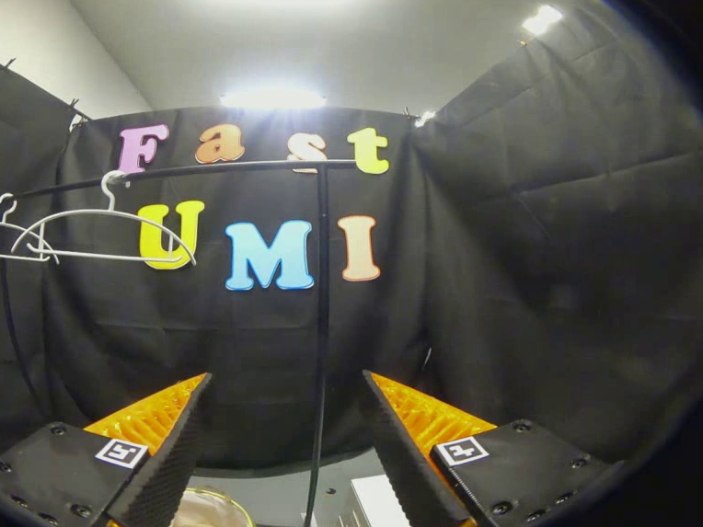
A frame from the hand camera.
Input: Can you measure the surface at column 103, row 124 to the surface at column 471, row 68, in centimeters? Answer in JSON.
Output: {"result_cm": 308.8}
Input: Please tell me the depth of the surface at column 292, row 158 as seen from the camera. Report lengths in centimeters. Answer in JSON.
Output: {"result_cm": 118.8}
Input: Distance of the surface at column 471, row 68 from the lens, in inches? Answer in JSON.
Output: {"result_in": 82.0}
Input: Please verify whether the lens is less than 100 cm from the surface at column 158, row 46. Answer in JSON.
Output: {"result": false}
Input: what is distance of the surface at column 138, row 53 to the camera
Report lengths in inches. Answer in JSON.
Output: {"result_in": 55.2}
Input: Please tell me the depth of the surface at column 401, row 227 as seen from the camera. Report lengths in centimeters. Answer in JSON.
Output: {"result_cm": 121.9}
